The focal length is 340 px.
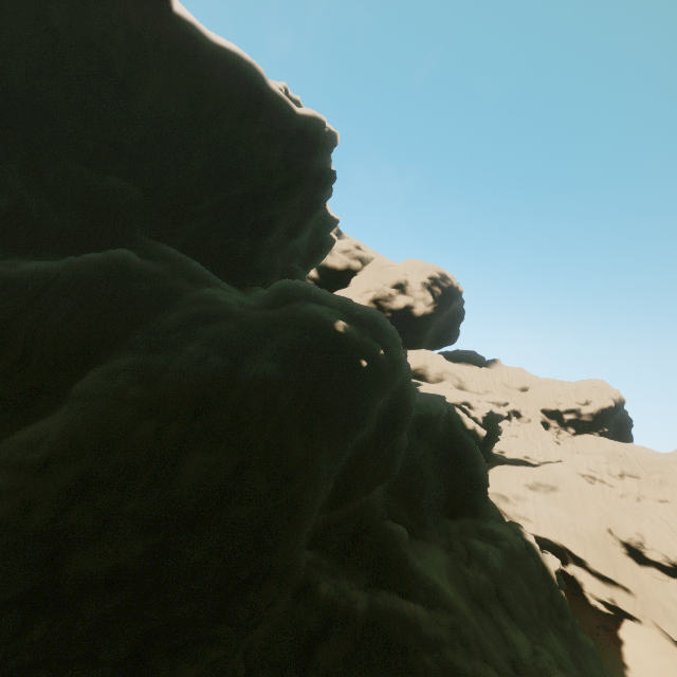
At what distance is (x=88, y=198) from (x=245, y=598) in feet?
76.9

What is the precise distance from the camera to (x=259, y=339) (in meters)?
16.5

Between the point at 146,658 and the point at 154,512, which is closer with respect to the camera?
the point at 154,512

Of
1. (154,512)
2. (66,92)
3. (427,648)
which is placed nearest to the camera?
(154,512)

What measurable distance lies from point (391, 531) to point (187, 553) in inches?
519

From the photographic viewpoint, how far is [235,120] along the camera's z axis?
2608 cm

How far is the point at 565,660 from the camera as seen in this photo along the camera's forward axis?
18.8 m

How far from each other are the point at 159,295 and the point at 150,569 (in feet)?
42.6

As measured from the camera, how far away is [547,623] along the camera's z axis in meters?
22.0

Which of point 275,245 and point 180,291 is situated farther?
point 275,245

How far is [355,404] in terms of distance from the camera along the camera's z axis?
15438mm

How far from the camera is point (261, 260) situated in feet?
105

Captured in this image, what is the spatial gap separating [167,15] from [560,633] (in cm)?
4929

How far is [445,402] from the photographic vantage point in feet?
111

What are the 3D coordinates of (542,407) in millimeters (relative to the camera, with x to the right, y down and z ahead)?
(38914, 13241, 64688)

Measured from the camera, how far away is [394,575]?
61.9 feet

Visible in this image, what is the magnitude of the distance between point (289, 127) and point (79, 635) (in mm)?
36495

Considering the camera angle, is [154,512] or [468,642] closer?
[154,512]

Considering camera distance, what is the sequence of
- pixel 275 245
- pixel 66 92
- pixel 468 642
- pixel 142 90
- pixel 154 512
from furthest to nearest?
pixel 275 245 > pixel 142 90 > pixel 66 92 > pixel 468 642 > pixel 154 512

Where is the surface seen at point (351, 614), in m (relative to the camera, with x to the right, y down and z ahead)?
(0.65, 13.56, 16.66)

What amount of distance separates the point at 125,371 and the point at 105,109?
18.9 meters

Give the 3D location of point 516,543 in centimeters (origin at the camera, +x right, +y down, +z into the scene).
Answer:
(1432, 1645, 2720)

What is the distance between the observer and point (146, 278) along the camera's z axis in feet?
62.0
